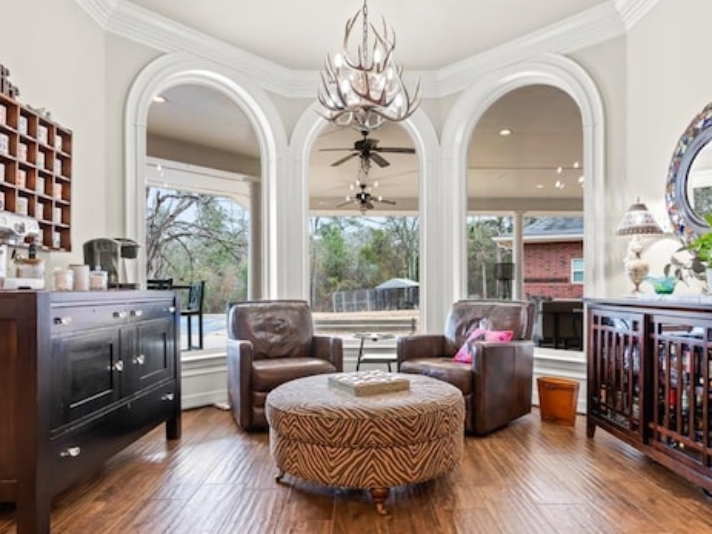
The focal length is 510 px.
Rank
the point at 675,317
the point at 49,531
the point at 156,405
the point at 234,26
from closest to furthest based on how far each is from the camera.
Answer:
1. the point at 49,531
2. the point at 675,317
3. the point at 156,405
4. the point at 234,26

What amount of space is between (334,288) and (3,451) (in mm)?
3731

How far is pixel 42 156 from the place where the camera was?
317cm

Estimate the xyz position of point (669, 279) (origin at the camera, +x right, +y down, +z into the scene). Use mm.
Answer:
(1989, 79, 3173)

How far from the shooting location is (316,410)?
8.21 feet

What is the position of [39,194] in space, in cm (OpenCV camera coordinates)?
(-187, -42, 310)

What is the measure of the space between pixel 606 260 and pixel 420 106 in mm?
2359

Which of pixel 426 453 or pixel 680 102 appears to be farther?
pixel 680 102

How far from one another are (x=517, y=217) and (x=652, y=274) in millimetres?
4515

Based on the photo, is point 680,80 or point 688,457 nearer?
point 688,457

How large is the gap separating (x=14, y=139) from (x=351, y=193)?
3874 millimetres

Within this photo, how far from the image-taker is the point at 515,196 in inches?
321

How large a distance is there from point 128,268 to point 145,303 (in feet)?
3.52

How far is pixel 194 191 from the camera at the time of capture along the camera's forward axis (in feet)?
17.1

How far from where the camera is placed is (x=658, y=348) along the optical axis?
109 inches

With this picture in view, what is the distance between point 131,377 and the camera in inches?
116

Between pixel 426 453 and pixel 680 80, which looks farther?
pixel 680 80

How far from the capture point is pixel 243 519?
2349 millimetres

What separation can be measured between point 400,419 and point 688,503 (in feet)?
4.90

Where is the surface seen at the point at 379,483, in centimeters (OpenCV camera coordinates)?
(11, 105, 243)

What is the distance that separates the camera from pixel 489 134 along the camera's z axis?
645 cm

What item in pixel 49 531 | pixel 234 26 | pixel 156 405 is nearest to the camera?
pixel 49 531

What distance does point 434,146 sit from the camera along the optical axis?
516 centimetres
